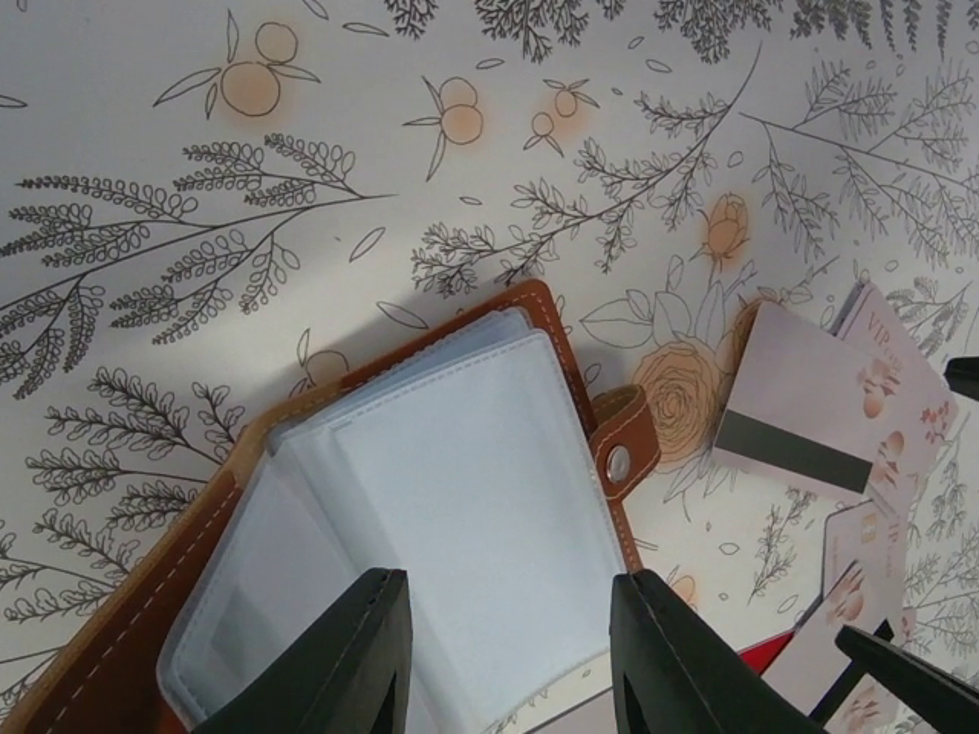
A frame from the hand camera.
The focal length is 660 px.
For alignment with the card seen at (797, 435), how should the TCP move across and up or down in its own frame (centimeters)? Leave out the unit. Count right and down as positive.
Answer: (+9.9, +4.7)
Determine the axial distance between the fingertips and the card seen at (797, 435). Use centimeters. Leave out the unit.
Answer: 12.6
